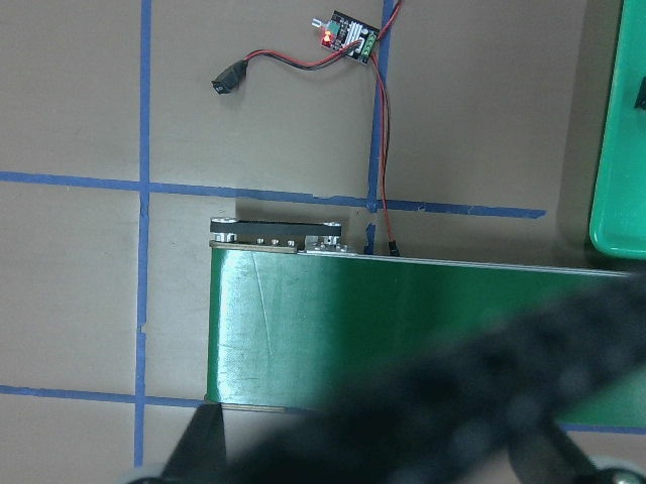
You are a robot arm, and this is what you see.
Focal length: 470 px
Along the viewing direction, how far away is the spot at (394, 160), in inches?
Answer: I'd estimate 19 in.
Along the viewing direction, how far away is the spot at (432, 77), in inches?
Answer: I'd estimate 19 in.
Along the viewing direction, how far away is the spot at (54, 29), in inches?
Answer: I'd estimate 19 in.
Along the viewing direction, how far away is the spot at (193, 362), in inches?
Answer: I'd estimate 20 in.
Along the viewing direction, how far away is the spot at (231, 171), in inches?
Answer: I'd estimate 19 in.
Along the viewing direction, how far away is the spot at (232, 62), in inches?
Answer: I'd estimate 19 in.
